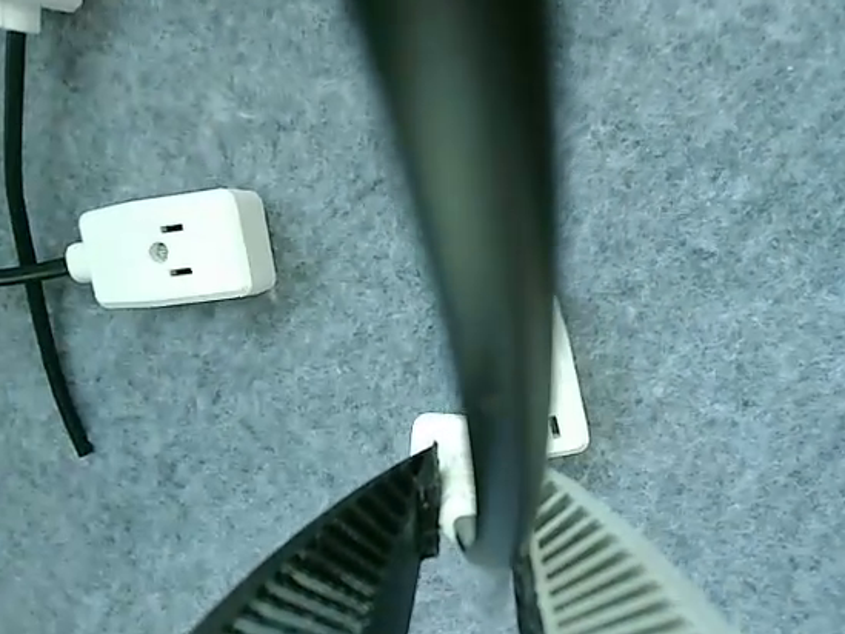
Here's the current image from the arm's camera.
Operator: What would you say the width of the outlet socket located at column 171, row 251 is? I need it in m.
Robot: To fit around the outlet socket located at column 171, row 251, the fingers should spread 0.029 meters.
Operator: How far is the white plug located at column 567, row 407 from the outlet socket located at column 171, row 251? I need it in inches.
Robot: The Euclidean distance from the white plug located at column 567, row 407 to the outlet socket located at column 171, row 251 measures 4.6 inches.
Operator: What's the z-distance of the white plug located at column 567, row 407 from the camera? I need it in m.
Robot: The camera is separated from the white plug located at column 567, row 407 by 0.201 meters.
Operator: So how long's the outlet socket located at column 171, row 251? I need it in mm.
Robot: The overall length of the outlet socket located at column 171, row 251 works out to 56 millimeters.
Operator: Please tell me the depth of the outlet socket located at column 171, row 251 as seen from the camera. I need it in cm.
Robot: The depth of the outlet socket located at column 171, row 251 is 18.8 centimeters.
